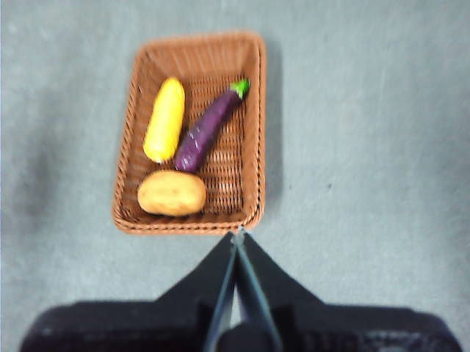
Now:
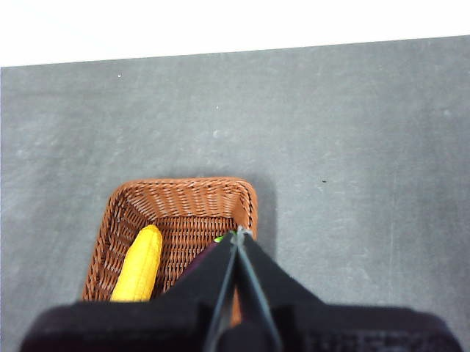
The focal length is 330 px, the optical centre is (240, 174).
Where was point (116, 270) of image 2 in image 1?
[148, 116]
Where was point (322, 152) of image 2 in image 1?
[323, 15]
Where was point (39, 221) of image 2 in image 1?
[73, 89]
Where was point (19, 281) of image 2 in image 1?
[65, 136]
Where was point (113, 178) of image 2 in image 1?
[133, 50]
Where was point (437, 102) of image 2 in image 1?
out of view
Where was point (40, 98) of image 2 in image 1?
out of view
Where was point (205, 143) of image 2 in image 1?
[214, 14]
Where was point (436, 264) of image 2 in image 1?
[417, 100]
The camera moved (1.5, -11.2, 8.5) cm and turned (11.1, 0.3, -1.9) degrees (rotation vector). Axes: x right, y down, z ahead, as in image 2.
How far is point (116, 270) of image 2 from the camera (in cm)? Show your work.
Same point in image 1: (148, 116)
Lens distortion: small
With the camera's turn undone = (148, 116) rotated by (-11.1, -0.3, 1.9) degrees = (148, 177)
Disparity in y = 177 − 270 = -93 px
Pixels from centre = 177 − 174 = 3 px
Depth = (focal length × move down − pixels from centre × move ahead) / disparity = (330 × (-11.2) − 3 × 8.5) / (-93) = (-3696 − 25.5) / (-93) = -3721.5 / (-93) = 40.0 cm
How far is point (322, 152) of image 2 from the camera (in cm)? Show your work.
Same point in image 1: (323, 15)
Lens distortion: small
With the camera's turn undone = (323, 15) rotated by (-11.1, -0.3, 1.9) degrees = (319, 91)
Disparity in y = 91 − 152 = -61 px
Pixels from centre = 91 − 174 = -83 px
Depth = (focal length × move down − pixels from centre × move ahead) / disparity = (330 × (-11.2) − (-83) × 8.5) / (-61) = (-3696 − (-705.5)) / (-61) = -2990.5 / (-61) = 49.0 cm
